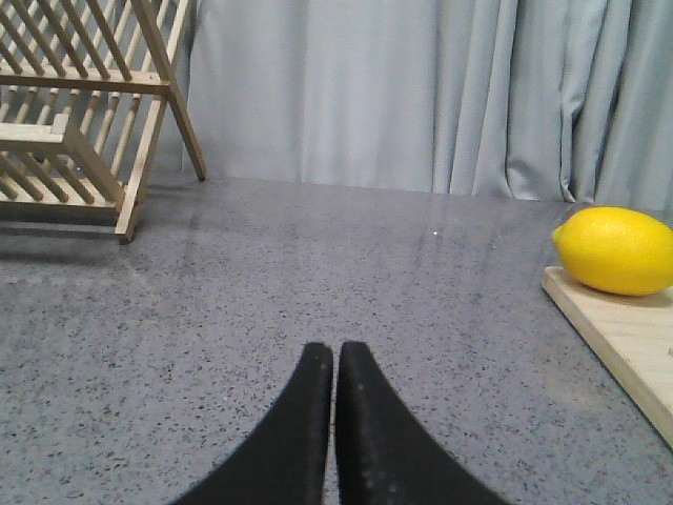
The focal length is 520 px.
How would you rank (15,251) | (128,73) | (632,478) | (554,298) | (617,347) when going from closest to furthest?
(632,478), (617,347), (554,298), (15,251), (128,73)

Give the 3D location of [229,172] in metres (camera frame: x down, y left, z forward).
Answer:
(-0.088, 0.160, 0.773)

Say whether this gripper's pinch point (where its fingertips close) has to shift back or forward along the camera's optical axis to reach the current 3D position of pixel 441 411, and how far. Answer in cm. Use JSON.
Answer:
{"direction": "forward", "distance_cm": 15.4}

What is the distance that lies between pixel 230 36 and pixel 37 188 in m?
0.351

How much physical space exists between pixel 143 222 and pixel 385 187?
364 millimetres

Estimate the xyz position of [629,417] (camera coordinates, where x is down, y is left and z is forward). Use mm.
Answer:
(99, -155, 278)

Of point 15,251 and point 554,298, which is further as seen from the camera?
point 15,251

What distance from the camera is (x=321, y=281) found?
1.384 feet

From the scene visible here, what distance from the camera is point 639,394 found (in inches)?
11.10

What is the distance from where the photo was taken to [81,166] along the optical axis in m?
0.411

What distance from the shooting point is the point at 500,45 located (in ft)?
2.252

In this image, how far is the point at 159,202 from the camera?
2.004 ft

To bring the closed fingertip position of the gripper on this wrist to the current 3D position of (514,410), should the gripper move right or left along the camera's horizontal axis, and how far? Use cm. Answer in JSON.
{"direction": "right", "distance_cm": 9.4}

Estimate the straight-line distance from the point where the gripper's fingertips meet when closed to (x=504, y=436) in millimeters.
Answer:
177

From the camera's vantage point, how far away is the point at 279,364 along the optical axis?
30.4cm

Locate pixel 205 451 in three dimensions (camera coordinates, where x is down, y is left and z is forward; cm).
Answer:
(9.9, 5.9, 23.5)

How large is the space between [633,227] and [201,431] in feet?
1.027

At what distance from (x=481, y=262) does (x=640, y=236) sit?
150 mm

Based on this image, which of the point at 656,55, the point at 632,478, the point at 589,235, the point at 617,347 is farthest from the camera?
the point at 656,55

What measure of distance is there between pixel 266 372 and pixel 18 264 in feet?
0.830

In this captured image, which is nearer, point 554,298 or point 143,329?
point 143,329

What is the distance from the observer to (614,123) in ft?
2.376

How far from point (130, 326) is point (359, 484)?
0.294 metres

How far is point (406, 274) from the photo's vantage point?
44.9 centimetres

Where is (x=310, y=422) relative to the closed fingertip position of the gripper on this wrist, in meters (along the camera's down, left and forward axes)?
(-0.004, 0.004, -0.036)

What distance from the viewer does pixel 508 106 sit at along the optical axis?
0.732 metres

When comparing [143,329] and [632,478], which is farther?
[143,329]
